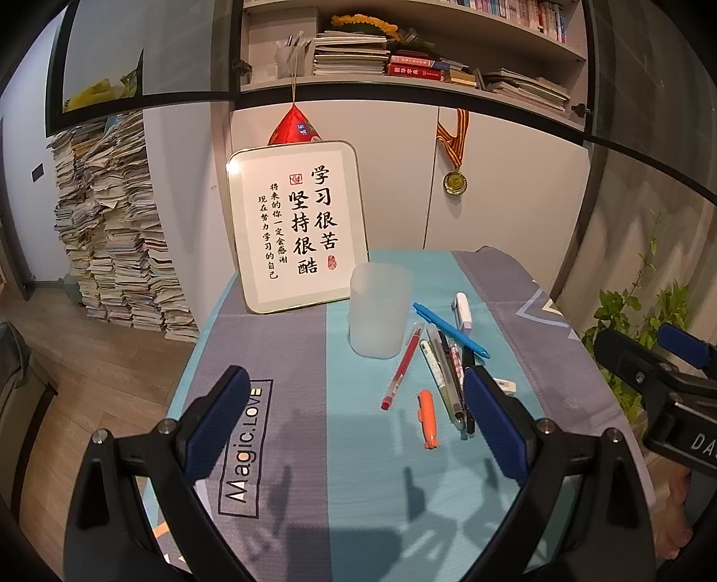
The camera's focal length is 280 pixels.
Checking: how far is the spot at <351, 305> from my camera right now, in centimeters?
Roughly 29.5 centimeters.
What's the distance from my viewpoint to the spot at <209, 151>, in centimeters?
Looks like 52.9 centimeters.
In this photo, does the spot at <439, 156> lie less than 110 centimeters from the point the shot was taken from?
yes
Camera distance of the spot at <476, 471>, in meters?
Close to 0.204 meters.
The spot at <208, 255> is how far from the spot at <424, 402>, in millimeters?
Approximately 702 millimeters.
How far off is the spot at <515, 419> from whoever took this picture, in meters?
Approximately 0.070 meters.
